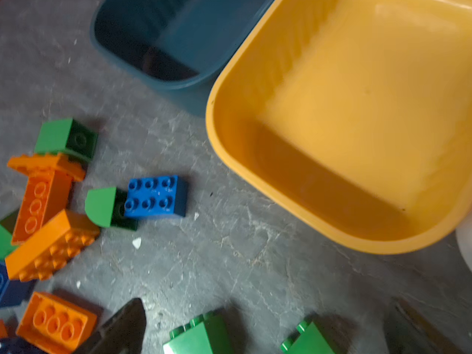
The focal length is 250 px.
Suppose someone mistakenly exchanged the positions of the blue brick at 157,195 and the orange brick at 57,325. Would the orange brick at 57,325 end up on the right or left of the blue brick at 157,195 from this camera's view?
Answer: right
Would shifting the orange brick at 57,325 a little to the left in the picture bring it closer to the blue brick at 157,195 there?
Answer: no
